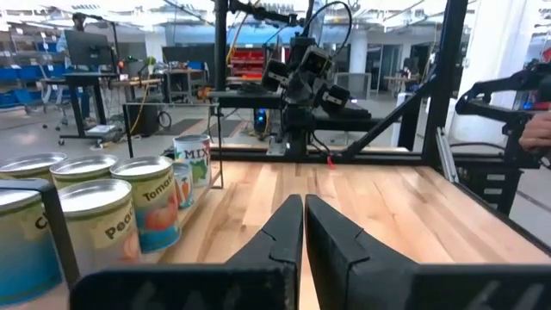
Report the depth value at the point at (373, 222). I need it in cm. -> 49
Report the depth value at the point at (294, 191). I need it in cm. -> 61
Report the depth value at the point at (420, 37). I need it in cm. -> 448
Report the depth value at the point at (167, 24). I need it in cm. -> 479
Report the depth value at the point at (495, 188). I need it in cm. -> 76
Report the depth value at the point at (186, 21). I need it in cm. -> 480
